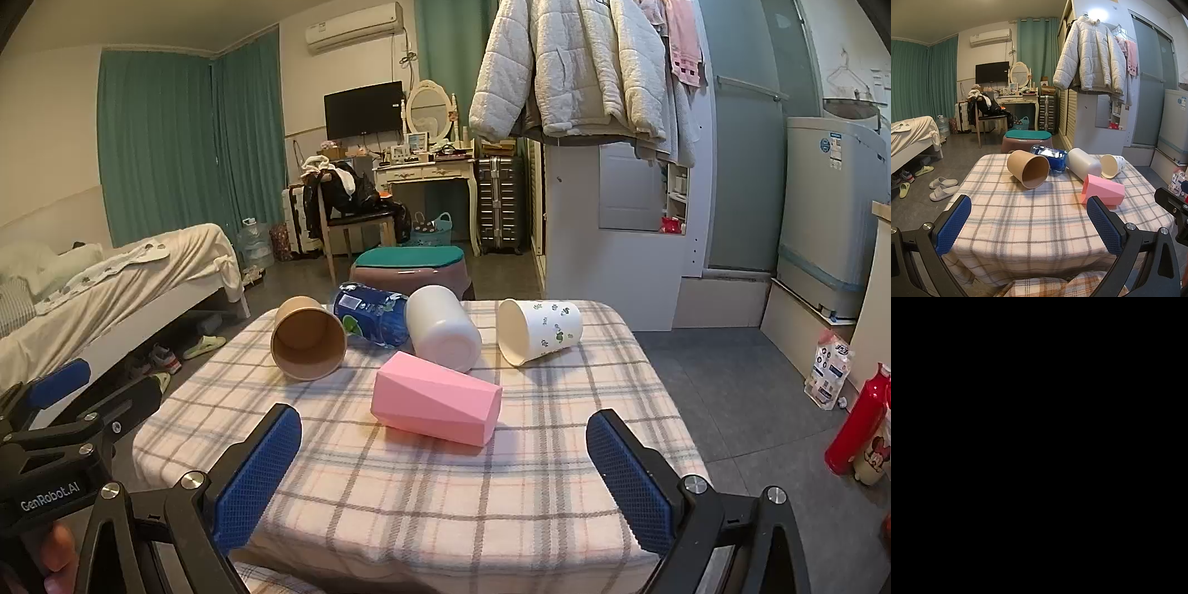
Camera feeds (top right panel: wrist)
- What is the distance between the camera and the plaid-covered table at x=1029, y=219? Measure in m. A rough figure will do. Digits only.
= 0.25
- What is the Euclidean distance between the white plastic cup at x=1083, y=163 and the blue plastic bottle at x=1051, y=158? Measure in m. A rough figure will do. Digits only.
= 0.09
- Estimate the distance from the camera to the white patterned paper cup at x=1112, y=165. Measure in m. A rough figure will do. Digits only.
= 0.38
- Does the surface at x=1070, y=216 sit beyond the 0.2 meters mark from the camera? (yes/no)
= yes
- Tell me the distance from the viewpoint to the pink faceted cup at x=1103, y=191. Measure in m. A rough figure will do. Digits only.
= 0.27
